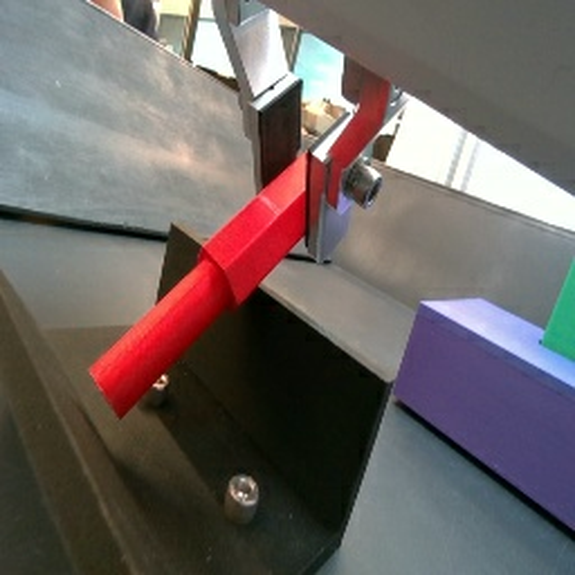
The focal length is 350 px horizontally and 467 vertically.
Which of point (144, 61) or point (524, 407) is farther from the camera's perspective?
point (144, 61)

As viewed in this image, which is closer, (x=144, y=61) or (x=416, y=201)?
(x=144, y=61)

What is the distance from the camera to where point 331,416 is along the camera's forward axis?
11.5 cm

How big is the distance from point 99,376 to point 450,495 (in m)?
0.159

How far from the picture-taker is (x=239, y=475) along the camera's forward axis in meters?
0.107

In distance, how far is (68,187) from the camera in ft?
0.919

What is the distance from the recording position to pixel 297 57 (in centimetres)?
331.6

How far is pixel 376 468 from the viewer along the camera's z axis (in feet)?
0.536

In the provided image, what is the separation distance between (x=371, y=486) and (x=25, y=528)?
0.123 meters

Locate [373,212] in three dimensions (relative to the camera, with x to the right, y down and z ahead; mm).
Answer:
(150, -91, 567)

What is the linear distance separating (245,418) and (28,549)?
0.236ft

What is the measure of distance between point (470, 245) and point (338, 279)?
186 millimetres

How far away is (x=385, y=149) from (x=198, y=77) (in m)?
1.357

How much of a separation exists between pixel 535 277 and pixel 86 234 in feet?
1.655

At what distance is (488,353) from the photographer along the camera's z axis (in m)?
0.195

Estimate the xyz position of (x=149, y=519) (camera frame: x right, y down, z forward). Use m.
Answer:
(-0.035, 0.046, 0.092)

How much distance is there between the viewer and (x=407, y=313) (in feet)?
1.599

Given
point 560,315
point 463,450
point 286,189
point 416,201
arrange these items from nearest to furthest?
point 286,189, point 463,450, point 560,315, point 416,201

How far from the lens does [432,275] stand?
505mm

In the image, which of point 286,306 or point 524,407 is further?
point 524,407

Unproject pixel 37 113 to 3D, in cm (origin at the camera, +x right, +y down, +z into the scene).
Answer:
(-19.7, -10.5, 28.0)

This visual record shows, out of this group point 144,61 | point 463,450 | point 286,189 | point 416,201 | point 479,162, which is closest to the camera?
point 286,189

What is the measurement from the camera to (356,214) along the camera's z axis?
583 millimetres
